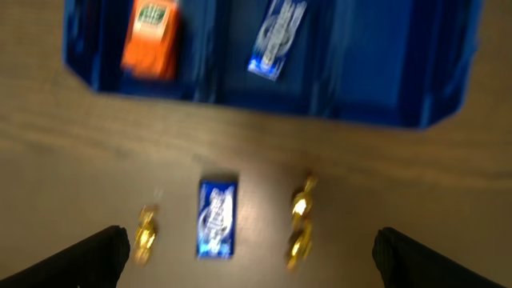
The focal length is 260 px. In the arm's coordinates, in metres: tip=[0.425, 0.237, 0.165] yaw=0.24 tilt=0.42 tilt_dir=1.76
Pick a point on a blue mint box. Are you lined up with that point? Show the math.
Blue mint box: at (218, 192)
Going straight down, the gripper lands at: (252, 162)
Offset right in the picture ≈ -0.033 m
Offset up in the picture ≈ -0.027 m
Picture right, in the arm's axes = (cos(yaw), sin(yaw)) = (cos(0.24), sin(0.24)) = (0.971, 0.238)
Picture up, in the arm's axes = (-sin(yaw), cos(yaw)) = (-0.238, 0.971)
Move = offset right × picture right + offset up × picture up = -0.033 × (0.971, 0.238) + (-0.027) × (-0.238, 0.971) = (-0.026, -0.034) m
Target = tip + move = (0.425, 0.237) + (-0.026, -0.034) = (0.399, 0.203) m
Distance to move = √((-0.026)² + (-0.034)²) = 0.043 m
Lined up (within 0.02 m)? 0.043 ≥ 0.02, so no
